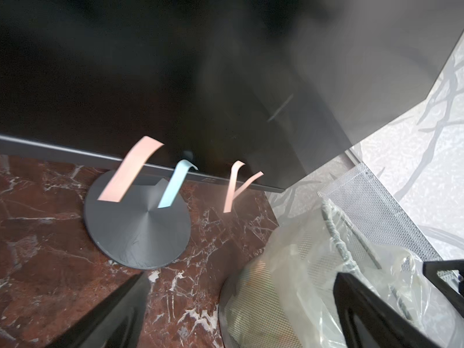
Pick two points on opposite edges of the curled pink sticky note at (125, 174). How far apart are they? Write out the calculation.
Physical size ~ 7.4 cm
Endpoints: (105, 200), (153, 138)
Size in pixels = sqrt((153 - 105)**2 + (200 - 138)**2) = 78 px
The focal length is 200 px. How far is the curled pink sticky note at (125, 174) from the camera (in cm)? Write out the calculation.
Depth = focal length * physical size / size in pixels = 200 * 7.4 / 78 = 19.0 cm
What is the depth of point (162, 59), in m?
0.125
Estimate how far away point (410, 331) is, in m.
0.060
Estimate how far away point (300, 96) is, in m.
0.216
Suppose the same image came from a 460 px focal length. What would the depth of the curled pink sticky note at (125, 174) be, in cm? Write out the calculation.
Depth = focal length * physical size / size in pixels = 460 * 7.4 / 78 = 43.6 cm
